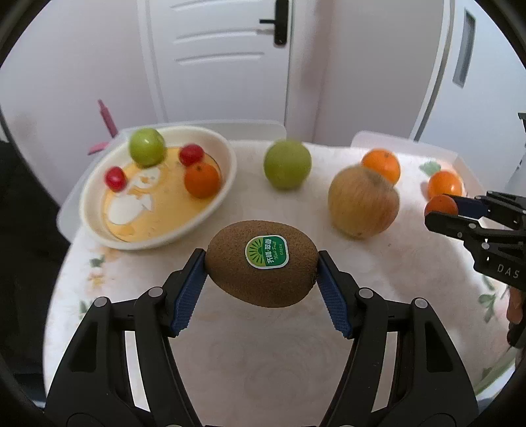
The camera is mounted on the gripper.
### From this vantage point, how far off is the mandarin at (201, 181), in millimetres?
196 mm

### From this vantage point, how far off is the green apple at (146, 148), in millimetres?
220 mm

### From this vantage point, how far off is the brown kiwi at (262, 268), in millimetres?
89 mm

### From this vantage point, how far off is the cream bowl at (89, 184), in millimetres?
183 mm

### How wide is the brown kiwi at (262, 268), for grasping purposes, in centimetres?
5.8 cm

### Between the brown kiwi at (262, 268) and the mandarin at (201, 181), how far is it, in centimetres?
13.4 cm

